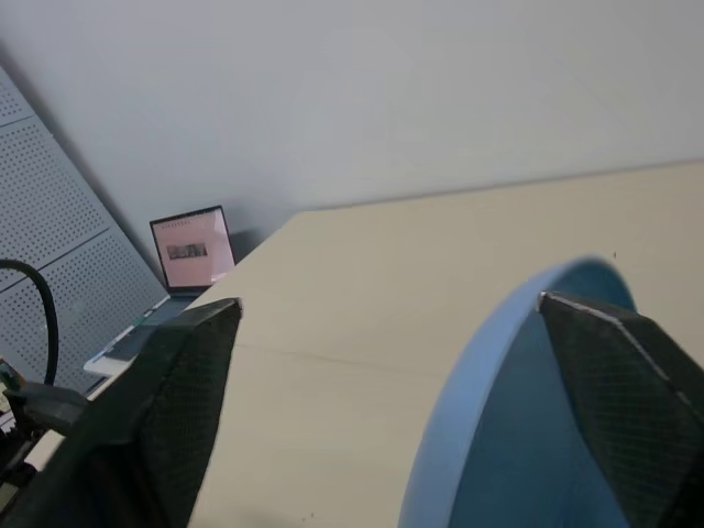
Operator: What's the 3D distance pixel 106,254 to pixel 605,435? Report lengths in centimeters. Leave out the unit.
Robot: 128.5
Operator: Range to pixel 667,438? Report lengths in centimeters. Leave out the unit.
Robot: 6.5
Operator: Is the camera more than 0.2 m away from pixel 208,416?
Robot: no
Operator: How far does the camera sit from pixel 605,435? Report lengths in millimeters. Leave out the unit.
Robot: 80
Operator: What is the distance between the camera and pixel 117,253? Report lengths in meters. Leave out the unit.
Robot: 1.183
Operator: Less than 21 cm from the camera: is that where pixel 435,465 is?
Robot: yes
